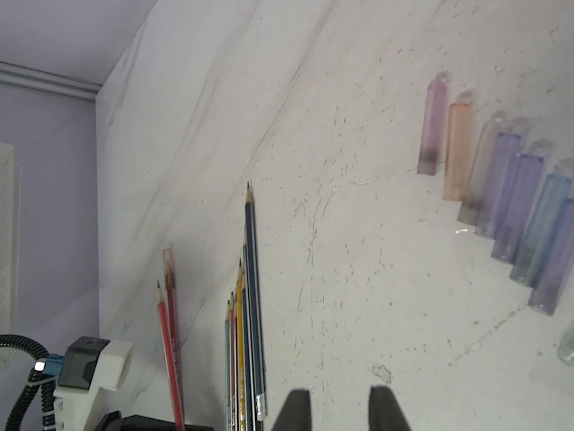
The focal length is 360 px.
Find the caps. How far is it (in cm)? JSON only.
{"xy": [519, 200], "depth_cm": 16.5}
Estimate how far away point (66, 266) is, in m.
0.71
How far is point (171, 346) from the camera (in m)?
0.43
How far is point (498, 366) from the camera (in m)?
0.17
